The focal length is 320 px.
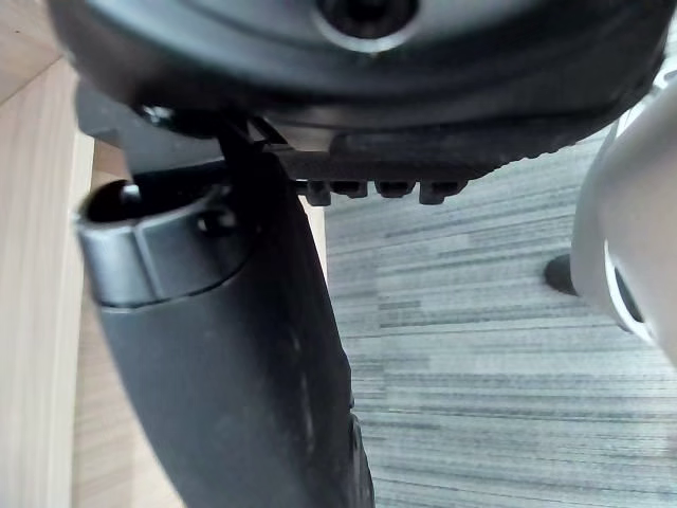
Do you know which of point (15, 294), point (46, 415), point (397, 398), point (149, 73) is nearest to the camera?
point (149, 73)

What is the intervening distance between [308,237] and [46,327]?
397 mm

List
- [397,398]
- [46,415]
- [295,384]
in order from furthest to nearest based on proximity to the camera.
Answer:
[397,398] → [46,415] → [295,384]

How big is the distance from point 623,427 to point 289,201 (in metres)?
0.656

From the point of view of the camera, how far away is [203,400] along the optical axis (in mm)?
55

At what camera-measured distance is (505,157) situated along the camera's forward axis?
6.6 centimetres

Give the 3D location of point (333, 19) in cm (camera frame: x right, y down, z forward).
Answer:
(-0.2, -2.8, 3.7)

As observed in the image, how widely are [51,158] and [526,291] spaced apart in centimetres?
70.9

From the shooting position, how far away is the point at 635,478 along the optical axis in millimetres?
466

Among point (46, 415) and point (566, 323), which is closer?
point (46, 415)

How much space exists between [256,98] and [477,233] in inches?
24.58

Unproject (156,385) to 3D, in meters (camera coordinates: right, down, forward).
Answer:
(-0.032, 0.021, 0.054)

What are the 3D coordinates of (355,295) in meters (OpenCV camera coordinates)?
(0.021, 0.082, 0.717)

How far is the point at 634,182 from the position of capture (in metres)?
0.140

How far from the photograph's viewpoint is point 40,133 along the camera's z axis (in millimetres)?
390

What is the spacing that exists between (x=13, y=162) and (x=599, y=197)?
650mm

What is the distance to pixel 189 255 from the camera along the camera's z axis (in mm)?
47

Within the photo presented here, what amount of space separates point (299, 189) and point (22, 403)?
17.37 inches

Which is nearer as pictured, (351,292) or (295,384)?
(295,384)

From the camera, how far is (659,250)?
0.139m

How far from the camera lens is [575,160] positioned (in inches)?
21.54

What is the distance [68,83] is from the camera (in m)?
0.371

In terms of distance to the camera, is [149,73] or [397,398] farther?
[397,398]
